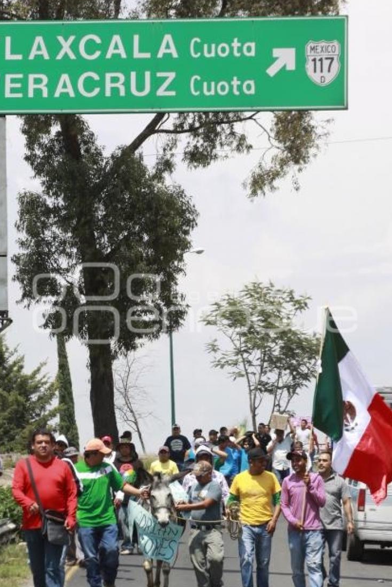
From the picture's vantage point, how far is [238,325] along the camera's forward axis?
172 feet

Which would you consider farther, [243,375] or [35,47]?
[243,375]

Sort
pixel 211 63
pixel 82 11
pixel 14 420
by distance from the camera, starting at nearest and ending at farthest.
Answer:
pixel 211 63
pixel 82 11
pixel 14 420

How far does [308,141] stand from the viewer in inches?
1219

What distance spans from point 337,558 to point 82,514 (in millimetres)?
3402

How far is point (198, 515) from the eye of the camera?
53.0ft

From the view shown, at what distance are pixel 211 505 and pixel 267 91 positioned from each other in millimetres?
4832

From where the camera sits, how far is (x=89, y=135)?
30.4 metres

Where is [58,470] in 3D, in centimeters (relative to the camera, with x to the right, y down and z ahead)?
(-136, 174, 1380)

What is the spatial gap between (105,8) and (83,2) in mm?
995

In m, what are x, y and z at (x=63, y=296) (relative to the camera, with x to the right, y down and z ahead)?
(-2.89, 0.06, 30.45)

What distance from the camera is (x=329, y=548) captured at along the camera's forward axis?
17213mm

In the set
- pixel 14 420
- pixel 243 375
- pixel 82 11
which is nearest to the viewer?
pixel 82 11

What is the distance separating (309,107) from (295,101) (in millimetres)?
165

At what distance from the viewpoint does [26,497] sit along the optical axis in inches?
540

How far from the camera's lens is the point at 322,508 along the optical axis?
16.9 meters

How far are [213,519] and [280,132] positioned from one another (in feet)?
53.2

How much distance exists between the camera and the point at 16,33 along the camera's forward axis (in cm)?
1453

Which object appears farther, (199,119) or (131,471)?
(199,119)

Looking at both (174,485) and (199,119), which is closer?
(174,485)

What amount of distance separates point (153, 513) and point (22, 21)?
5.85m

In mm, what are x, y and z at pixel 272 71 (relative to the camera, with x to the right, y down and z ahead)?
(786, -2272, 14374)

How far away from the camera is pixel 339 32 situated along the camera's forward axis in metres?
14.5
